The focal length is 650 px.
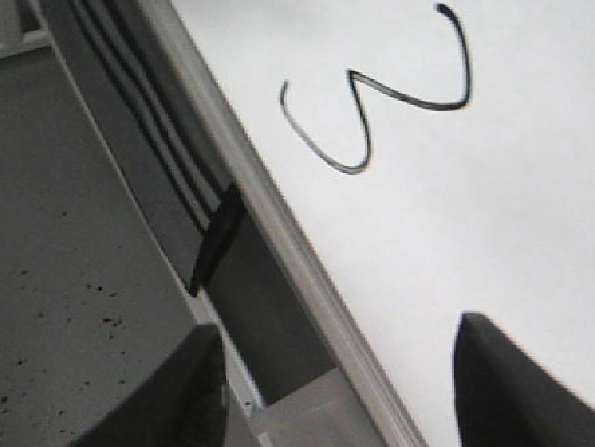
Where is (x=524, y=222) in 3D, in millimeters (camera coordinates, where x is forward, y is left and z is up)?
(273, -96, 0)

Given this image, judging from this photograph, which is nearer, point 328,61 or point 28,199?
point 328,61

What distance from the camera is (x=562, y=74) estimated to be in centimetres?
25.6

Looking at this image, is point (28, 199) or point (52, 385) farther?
point (28, 199)

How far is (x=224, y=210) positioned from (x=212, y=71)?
159mm

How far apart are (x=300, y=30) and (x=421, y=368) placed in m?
0.174

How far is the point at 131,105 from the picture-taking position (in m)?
0.587

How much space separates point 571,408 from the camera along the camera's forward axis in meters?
0.081

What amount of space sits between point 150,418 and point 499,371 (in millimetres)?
46

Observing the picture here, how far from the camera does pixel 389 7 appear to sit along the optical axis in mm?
295

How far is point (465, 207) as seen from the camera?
0.288 meters

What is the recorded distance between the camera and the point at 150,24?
1.219 ft

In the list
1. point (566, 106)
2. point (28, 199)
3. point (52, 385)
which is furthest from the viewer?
point (28, 199)

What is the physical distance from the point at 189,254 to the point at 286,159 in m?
0.309

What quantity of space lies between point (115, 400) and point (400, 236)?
0.896 meters

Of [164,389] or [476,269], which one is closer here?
[164,389]

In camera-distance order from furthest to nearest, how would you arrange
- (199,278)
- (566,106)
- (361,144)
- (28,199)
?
1. (28,199)
2. (199,278)
3. (361,144)
4. (566,106)

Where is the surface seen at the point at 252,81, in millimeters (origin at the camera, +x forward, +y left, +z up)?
(343, 24, 75)

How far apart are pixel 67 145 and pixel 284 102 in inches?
38.29

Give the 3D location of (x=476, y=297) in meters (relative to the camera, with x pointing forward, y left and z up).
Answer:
(0.291, -0.080, -0.033)

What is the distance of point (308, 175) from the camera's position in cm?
33.3

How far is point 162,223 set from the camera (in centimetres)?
66.5

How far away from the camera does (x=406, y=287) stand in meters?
0.310
